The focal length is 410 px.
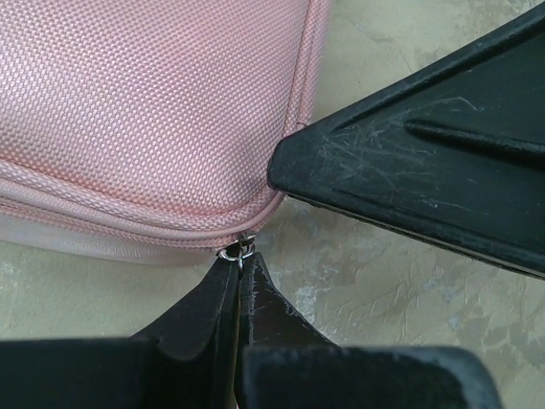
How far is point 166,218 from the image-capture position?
0.363 feet

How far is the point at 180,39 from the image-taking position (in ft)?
0.393

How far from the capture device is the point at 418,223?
0.293 ft

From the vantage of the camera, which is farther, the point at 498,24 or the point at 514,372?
the point at 498,24

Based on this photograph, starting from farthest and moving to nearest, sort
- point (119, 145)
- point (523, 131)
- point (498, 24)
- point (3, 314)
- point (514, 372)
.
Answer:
point (498, 24) → point (514, 372) → point (3, 314) → point (119, 145) → point (523, 131)

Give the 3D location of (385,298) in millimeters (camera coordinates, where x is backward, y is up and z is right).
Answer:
(-238, -54, 65)

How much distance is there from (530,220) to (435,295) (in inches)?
7.02

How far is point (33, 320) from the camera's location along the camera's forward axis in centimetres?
17.9

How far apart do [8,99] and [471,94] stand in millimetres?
113

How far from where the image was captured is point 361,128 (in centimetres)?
9.9

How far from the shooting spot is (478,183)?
0.294ft

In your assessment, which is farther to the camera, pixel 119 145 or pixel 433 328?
pixel 433 328

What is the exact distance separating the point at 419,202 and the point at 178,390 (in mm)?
67

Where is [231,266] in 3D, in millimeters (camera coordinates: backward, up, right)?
(-126, -19, -13)

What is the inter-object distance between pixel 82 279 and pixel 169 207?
0.338 feet

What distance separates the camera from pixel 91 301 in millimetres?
188

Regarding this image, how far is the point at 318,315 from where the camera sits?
0.223m

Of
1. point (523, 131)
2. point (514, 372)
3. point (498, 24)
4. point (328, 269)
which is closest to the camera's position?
point (523, 131)

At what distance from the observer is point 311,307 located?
0.730 feet

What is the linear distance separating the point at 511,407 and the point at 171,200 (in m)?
0.253

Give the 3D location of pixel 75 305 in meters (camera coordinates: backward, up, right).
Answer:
(-0.185, -0.046, -0.090)

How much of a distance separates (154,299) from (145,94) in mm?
116

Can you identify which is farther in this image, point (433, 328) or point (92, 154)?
point (433, 328)
